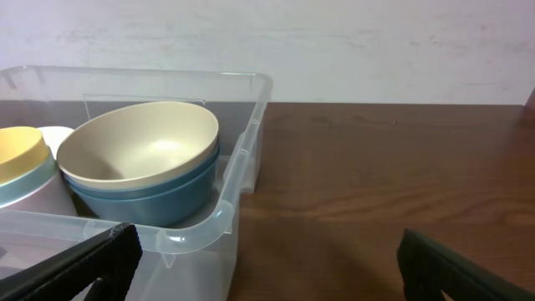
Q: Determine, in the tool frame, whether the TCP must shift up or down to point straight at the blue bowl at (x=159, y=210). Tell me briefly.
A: You'd move down.
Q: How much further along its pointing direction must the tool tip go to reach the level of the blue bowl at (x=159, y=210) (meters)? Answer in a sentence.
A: The fingertips would come level with the blue bowl at (x=159, y=210) after a forward move of 0.141 meters.
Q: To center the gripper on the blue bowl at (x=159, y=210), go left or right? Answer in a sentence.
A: Relative to my fingers, the blue bowl at (x=159, y=210) is on my left.
